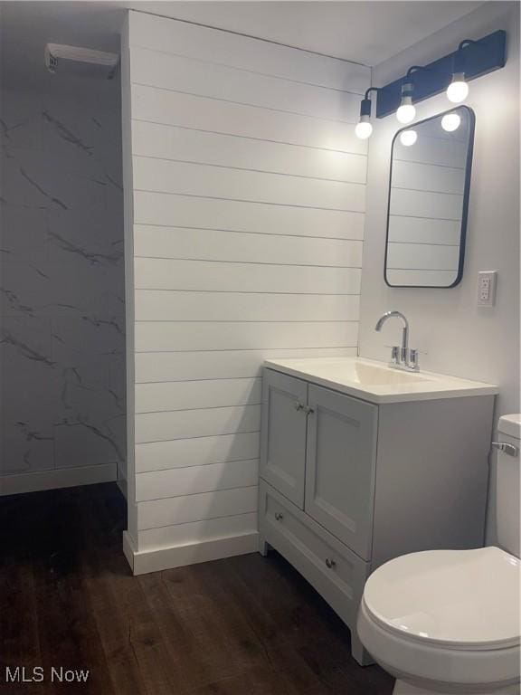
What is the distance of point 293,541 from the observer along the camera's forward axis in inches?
87.4

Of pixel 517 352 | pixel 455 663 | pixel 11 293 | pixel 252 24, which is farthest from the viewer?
pixel 11 293

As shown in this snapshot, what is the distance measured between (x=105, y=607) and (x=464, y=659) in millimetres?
1380

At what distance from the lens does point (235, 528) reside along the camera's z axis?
2504 millimetres

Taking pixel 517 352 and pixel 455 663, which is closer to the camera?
pixel 455 663

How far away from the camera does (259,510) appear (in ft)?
8.30

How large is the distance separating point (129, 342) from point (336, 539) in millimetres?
1137

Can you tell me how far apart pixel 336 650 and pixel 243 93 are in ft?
7.21

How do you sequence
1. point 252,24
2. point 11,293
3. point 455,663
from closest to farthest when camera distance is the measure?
point 455,663
point 252,24
point 11,293

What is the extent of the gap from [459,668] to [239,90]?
85.6 inches

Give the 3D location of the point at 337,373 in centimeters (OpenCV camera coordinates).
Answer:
(34, 11, 237)

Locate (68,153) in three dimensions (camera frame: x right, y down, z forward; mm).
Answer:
(-1076, -1086, 3010)

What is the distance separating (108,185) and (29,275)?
2.25 feet

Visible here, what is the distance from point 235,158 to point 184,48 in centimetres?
46

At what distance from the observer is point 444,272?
211cm

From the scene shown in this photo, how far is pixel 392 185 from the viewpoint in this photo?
94.1 inches

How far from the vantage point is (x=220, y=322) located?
93.1 inches

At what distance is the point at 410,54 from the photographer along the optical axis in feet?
7.52

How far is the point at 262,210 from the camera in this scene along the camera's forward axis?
7.85ft

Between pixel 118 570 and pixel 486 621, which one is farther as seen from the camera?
pixel 118 570

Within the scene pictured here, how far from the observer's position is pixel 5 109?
2.87 m

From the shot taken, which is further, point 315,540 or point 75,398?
point 75,398

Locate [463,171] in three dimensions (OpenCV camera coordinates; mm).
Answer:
(758, -657, 2008)
